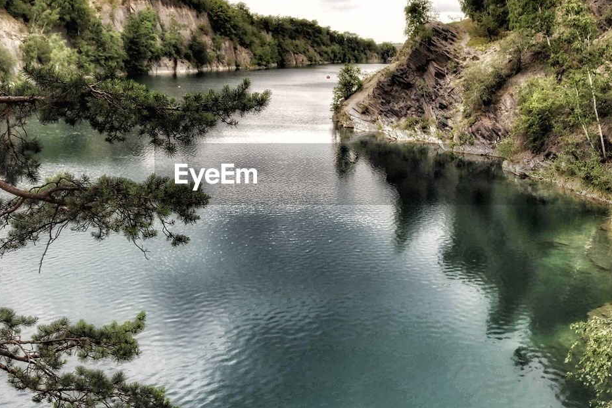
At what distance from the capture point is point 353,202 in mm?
40637

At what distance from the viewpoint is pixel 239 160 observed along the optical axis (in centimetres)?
5139

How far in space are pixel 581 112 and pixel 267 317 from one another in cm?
3434

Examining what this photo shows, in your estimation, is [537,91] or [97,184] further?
[537,91]

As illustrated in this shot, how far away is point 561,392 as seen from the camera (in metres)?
19.3

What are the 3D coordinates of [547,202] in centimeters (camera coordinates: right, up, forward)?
(1992, 24, 4188)

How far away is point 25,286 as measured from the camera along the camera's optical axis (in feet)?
81.4

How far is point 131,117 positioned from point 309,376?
12640 millimetres

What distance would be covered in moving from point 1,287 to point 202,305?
10522 millimetres

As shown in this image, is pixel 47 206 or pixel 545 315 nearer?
pixel 47 206

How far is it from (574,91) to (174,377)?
128ft

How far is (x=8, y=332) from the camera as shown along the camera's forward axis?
1270cm

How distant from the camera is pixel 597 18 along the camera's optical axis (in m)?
48.7

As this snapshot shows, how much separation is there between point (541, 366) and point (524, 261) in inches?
446

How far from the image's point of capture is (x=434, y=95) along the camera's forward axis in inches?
2550

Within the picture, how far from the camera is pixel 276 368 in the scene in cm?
2012

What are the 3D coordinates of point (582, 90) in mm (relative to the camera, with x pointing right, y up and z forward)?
(23115, 9549, 42001)

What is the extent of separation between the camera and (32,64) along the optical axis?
10946 millimetres

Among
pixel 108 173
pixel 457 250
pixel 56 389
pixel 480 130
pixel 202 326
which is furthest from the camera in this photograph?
pixel 480 130

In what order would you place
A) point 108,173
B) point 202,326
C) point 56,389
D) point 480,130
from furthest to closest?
point 480,130 → point 108,173 → point 202,326 → point 56,389

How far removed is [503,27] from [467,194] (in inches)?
1223

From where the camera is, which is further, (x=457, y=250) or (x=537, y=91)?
(x=537, y=91)

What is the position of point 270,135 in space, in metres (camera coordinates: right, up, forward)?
(-4.73, 9.08, 64.40)
